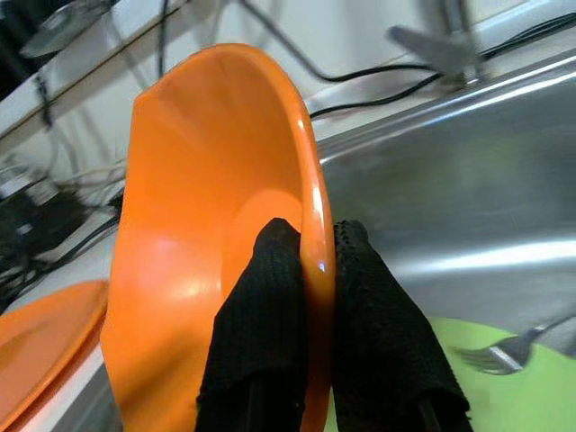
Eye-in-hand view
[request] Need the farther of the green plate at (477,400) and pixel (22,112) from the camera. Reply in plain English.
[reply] It would be pixel (22,112).
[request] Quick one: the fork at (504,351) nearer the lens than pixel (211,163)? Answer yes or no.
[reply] no
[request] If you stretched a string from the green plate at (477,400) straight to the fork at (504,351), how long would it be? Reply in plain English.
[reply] I'd say 0.051 m.
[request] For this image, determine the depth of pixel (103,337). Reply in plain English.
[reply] It's 0.215 m away.
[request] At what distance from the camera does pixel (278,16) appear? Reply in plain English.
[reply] Pixel (278,16) sits about 0.401 m away.
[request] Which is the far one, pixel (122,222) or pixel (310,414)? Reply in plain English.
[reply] The farther one is pixel (122,222).
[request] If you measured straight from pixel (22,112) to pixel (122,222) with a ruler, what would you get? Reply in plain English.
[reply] Straight line: 0.519 m.
